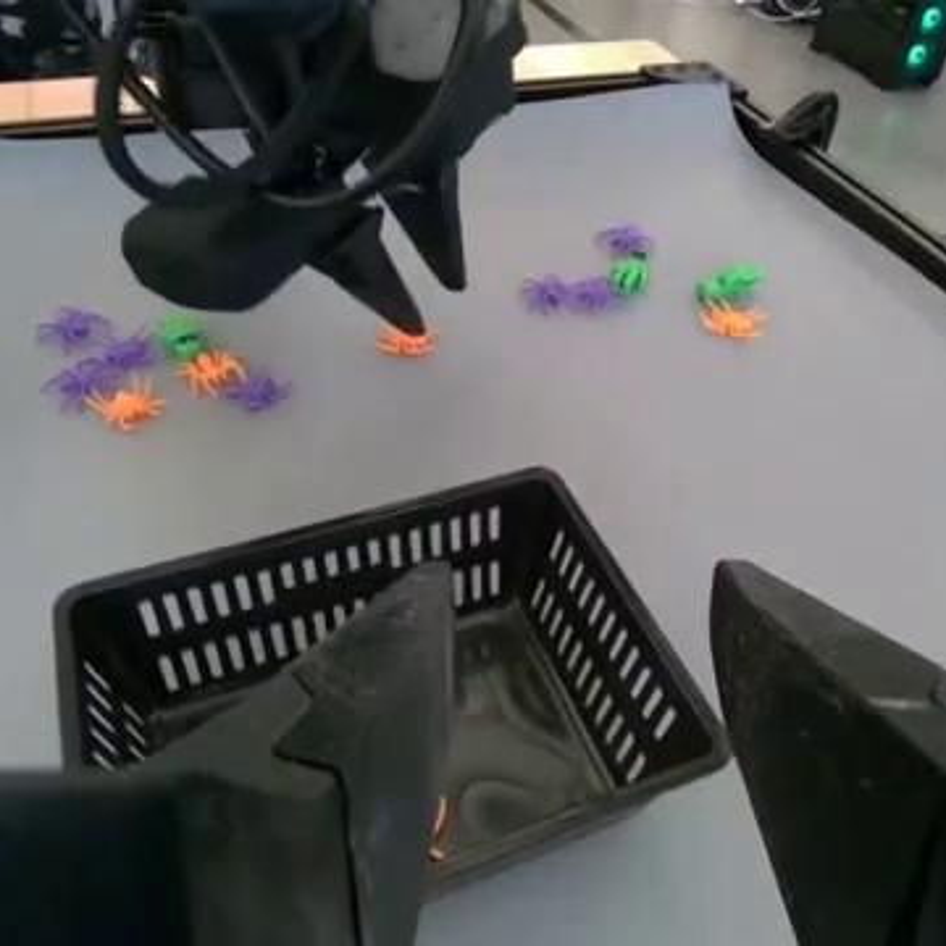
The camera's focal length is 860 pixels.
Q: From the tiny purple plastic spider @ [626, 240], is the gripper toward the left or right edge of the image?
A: left
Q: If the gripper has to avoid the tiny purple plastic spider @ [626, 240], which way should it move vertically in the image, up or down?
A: down
